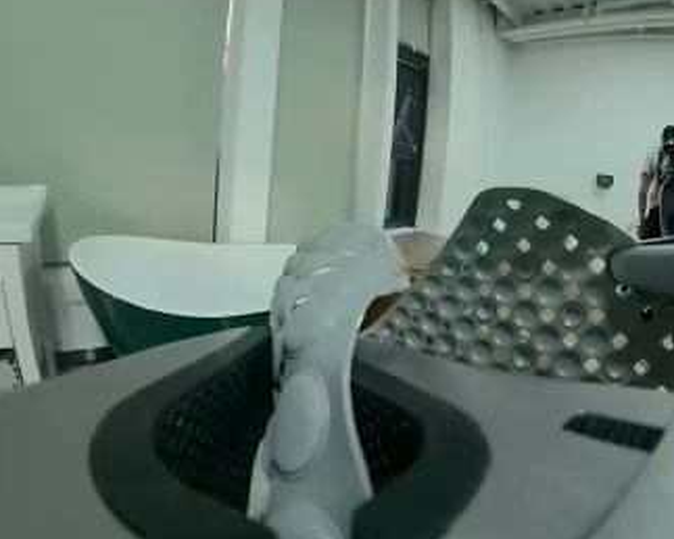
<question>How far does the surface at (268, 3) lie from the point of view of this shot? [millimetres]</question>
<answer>1211mm.</answer>
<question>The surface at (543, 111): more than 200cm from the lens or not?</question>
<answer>Yep.</answer>
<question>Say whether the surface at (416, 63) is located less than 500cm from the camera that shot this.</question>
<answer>Yep.</answer>
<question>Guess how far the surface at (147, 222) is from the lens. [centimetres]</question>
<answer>140.2cm.</answer>
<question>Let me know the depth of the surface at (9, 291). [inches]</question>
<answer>24.0in.</answer>
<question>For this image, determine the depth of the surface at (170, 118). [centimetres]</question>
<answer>127.6cm.</answer>
